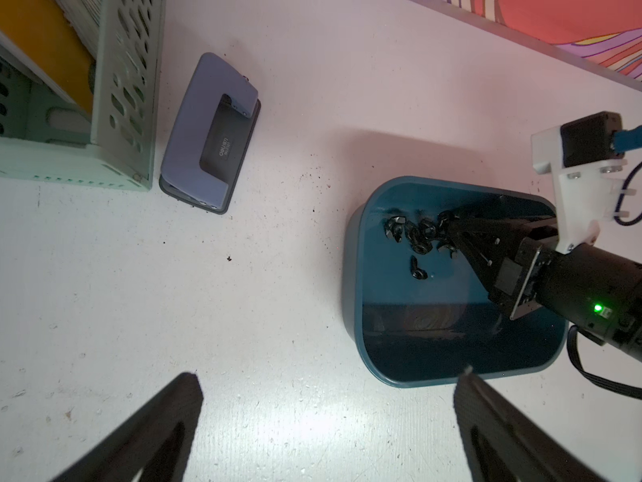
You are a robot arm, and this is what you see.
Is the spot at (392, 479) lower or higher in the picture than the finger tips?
lower
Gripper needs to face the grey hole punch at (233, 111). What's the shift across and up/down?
left by 8.2 centimeters, up by 7.3 centimeters
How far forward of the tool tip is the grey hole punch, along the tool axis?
19.8 centimeters
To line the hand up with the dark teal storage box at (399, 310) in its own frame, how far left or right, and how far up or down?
right by 7.9 centimeters, down by 11.1 centimeters
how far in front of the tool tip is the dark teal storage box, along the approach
16.6 centimeters
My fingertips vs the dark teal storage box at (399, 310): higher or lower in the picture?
lower
